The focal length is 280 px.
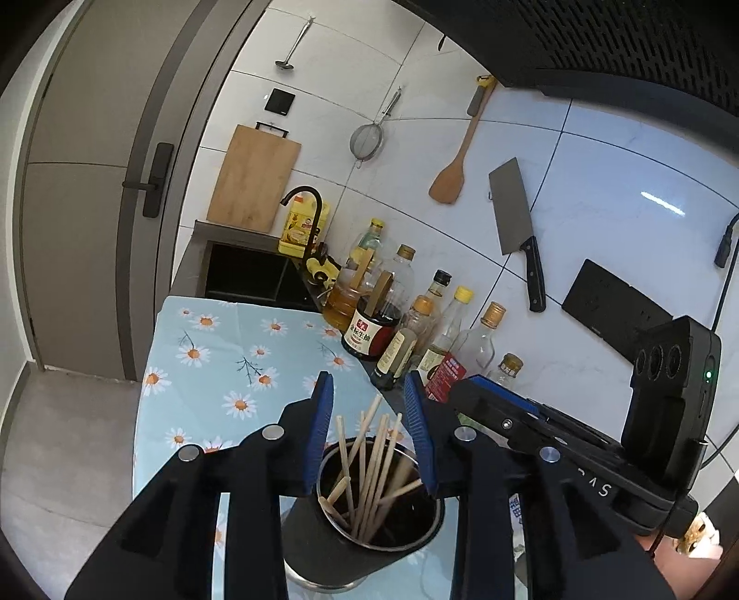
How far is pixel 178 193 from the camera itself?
2.622 feet

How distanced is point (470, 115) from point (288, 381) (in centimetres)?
69.6

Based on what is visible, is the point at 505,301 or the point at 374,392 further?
the point at 374,392

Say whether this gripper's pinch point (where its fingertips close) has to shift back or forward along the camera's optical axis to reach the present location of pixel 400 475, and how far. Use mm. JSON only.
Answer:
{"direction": "forward", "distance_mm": 86}

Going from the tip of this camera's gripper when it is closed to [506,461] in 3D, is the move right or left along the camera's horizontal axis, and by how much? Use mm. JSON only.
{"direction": "right", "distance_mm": 41}

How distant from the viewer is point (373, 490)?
204mm

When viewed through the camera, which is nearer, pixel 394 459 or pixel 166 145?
pixel 394 459

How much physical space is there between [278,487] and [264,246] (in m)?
1.042

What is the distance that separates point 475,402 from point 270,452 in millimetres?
111

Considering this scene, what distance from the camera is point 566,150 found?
36.3 cm

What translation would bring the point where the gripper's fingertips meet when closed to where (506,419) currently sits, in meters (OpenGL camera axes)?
(0.069, -0.022, 0.004)

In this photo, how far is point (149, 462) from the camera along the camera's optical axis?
8.79 inches

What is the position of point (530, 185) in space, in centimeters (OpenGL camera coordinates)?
(29.3, 22.8, -43.2)

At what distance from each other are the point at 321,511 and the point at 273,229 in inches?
41.02

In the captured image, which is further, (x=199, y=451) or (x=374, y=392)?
(x=374, y=392)

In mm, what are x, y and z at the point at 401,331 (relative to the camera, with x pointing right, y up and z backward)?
(55, -42, -526)

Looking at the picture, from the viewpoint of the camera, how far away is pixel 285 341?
57.0 centimetres

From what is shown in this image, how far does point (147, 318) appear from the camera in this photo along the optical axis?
3.163ft

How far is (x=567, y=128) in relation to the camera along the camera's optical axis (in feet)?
1.161

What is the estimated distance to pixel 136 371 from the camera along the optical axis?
104.8 cm

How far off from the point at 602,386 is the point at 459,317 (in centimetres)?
28.1

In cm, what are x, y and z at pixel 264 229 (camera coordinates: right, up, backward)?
(-40.7, 30.4, -100.4)

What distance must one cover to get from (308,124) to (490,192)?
0.740 meters

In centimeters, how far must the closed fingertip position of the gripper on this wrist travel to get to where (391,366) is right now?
41.3

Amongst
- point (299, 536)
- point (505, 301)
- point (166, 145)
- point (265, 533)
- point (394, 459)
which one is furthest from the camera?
point (166, 145)

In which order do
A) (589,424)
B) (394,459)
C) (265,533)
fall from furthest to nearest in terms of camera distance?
(589,424) → (394,459) → (265,533)

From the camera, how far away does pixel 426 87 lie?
0.707m
